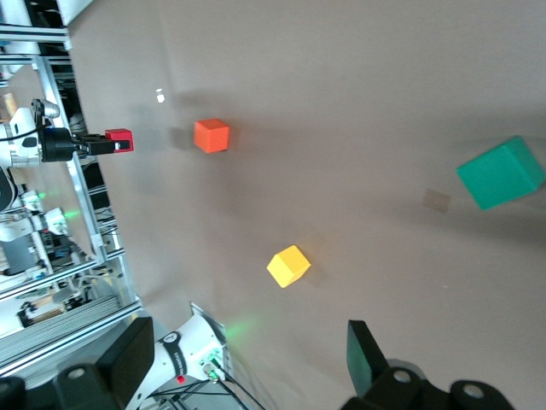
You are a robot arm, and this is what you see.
With respect to the gripper, is the block located at (507, 172) located on the left or on the right?
[1] left
[2] right
2

Project the fingertip-to-block located at (507, 172) vector onto the approach axis: how long is it?
[1] 2.9 inches
[2] 5.5 inches
[3] 1.5 inches
2

